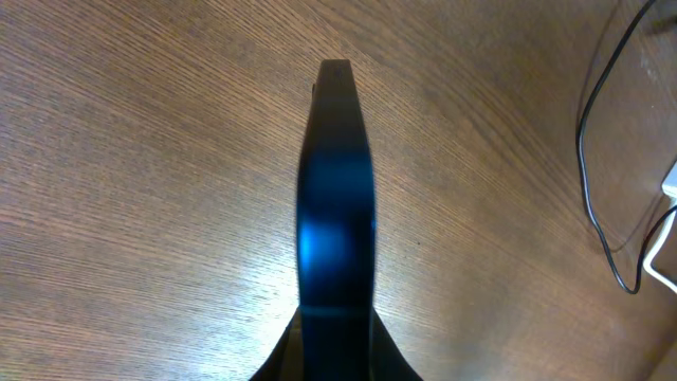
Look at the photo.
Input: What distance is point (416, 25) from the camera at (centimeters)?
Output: 22.8 cm
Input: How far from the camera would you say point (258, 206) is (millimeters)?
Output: 221 mm
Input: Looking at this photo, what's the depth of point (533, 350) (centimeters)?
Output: 45.6 cm
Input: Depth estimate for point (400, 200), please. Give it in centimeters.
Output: 27.0 cm
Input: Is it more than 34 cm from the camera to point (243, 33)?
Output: no
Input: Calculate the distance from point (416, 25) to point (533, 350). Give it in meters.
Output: 0.448 m
